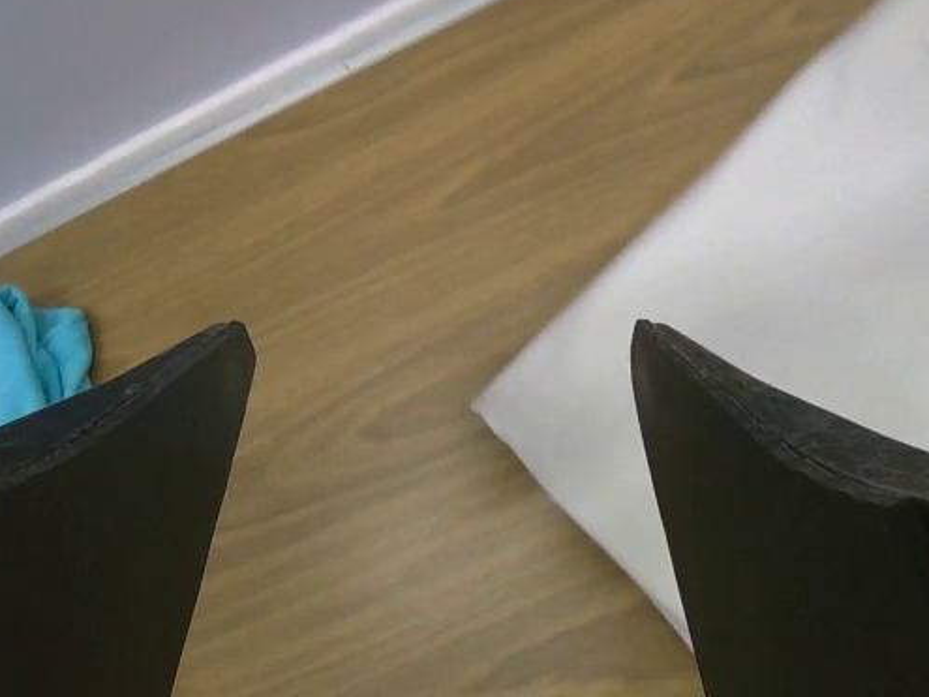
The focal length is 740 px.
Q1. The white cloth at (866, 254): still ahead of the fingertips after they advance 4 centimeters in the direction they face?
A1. Yes

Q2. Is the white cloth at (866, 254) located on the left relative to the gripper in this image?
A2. No

